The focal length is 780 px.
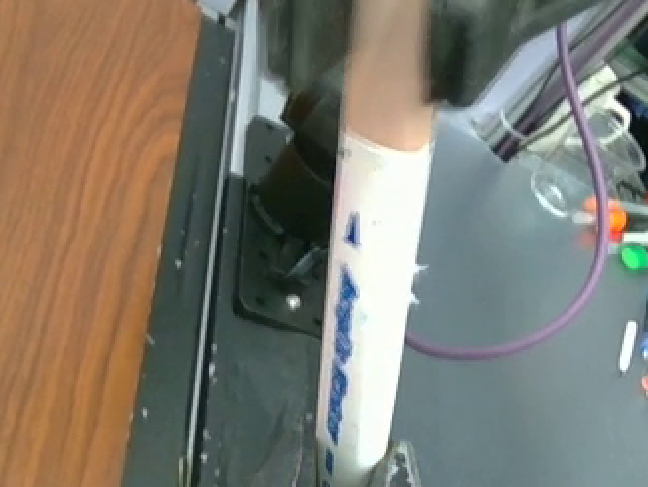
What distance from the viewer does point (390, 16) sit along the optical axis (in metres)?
0.091

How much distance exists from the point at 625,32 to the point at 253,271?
1.543ft

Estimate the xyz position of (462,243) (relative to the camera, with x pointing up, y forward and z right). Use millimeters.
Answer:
(0, 669, 120)

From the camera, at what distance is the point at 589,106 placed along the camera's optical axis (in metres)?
0.810

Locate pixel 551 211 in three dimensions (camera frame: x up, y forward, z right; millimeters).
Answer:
(33, 808, 240)

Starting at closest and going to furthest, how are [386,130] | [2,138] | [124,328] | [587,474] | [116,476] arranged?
[386,130] < [116,476] < [124,328] < [2,138] < [587,474]

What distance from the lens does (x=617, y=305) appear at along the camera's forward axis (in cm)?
75.7

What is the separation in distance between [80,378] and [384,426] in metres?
0.304

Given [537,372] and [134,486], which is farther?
[537,372]

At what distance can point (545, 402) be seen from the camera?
58.7cm

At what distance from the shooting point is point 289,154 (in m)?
0.506

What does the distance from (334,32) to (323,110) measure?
36.1 cm

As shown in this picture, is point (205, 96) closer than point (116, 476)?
No

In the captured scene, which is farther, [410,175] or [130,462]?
[130,462]

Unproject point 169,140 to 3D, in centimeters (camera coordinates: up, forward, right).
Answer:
(7.1, 55.9, -10.6)

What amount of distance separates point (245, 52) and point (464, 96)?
24.55 inches

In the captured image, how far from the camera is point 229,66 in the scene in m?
0.665

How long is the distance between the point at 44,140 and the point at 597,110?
570mm

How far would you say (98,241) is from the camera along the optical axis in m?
0.460

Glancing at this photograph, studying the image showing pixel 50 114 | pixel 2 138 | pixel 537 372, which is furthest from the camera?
pixel 537 372

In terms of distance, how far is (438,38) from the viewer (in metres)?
0.081

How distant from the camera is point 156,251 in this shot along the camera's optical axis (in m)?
0.480

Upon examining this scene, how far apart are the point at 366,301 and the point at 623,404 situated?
608 mm
